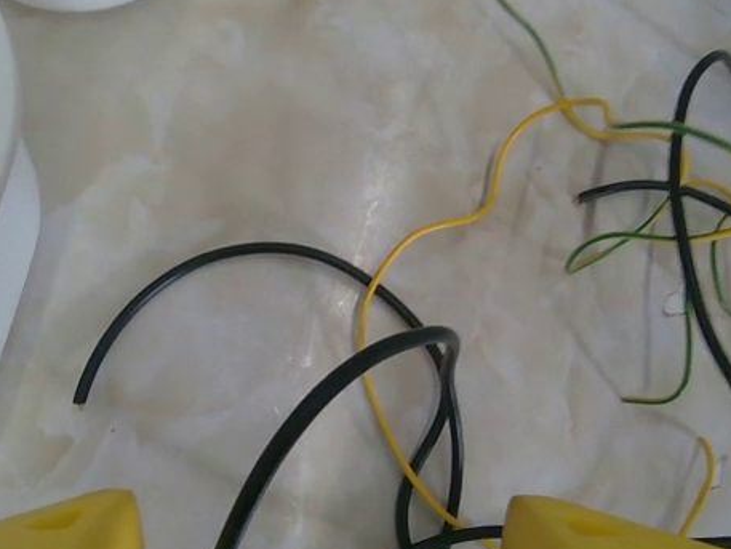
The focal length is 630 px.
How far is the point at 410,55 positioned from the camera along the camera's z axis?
0.206 metres

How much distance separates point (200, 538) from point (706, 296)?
16.7cm

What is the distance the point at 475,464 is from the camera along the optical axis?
6.84 inches

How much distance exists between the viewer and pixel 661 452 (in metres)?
0.187

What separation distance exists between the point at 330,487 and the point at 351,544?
0.015 metres

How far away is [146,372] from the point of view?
0.161 meters

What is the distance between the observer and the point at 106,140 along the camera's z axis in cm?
17.6

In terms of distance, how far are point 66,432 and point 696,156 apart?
8.38 inches

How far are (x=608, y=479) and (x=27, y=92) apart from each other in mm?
199

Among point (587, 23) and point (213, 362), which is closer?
point (213, 362)

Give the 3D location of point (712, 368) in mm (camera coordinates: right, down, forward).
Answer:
(105, 29, 198)

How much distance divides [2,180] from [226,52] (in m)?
0.104

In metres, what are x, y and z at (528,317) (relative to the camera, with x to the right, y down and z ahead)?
(0.048, 0.013, 0.189)

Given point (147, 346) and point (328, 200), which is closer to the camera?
point (147, 346)

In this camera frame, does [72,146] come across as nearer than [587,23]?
Yes

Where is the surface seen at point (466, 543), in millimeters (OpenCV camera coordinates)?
(27, 72, 167)

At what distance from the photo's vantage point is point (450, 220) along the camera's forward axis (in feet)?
0.631

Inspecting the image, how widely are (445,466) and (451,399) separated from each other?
0.018 meters

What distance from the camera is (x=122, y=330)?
0.163m

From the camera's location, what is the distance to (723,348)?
20.0 centimetres

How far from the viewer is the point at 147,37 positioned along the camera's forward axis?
7.38 inches

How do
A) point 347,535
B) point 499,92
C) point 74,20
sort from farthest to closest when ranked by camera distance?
point 499,92 > point 74,20 > point 347,535

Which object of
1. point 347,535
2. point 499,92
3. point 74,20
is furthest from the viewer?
point 499,92
